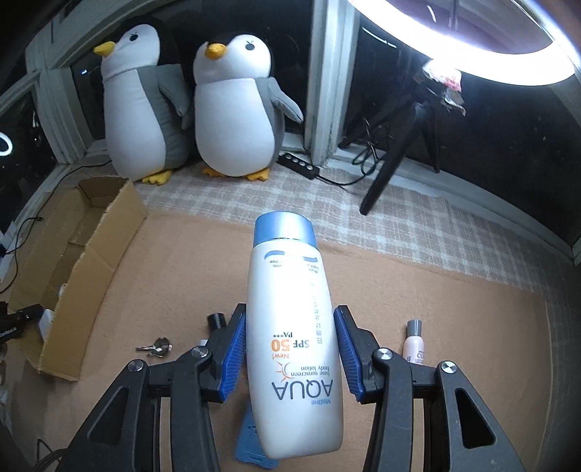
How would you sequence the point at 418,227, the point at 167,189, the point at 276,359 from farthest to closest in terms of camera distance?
the point at 167,189
the point at 418,227
the point at 276,359

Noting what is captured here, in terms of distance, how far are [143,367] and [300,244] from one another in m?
0.097

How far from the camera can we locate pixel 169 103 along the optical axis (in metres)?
0.245

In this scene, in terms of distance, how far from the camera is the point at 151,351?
171 mm

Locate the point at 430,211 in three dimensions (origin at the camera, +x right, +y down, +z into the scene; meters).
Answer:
(0.216, -0.064, 0.298)

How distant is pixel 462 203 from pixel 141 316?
1.685ft

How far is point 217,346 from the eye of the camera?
0.266ft

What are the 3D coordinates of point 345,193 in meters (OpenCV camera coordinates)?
(0.075, -0.083, 0.304)

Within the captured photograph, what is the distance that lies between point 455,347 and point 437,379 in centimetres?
18.5

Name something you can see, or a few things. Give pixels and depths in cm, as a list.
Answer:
- small dark cap (216,321): 18.2 cm
- tripod (392,159): 23.2 cm
- small pink bottle (414,345): 17.1 cm
- white AQUA sunscreen bottle (294,327): 9.4 cm

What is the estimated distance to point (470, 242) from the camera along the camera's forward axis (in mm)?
268

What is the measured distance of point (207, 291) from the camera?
0.700 feet

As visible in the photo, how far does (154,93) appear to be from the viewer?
0.215 meters

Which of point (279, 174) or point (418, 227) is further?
point (279, 174)

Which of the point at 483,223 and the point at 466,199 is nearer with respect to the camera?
the point at 483,223

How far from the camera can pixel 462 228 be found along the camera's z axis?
11.20 inches

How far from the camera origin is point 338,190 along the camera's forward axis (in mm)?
305

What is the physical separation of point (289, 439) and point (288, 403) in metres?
0.017
